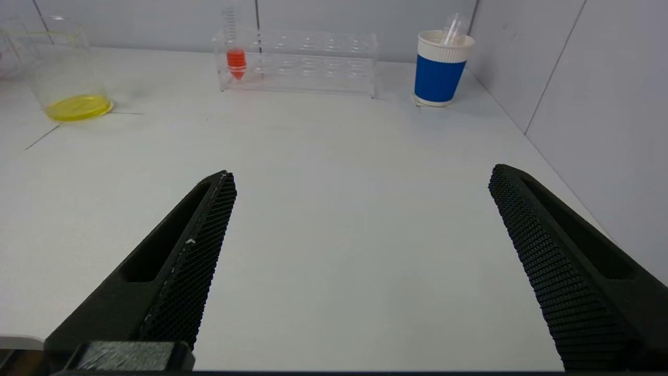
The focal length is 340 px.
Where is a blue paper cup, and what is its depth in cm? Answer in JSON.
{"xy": [441, 59], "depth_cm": 45.4}
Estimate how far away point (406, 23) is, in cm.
63.0
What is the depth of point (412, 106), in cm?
50.2
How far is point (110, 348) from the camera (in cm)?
6.0
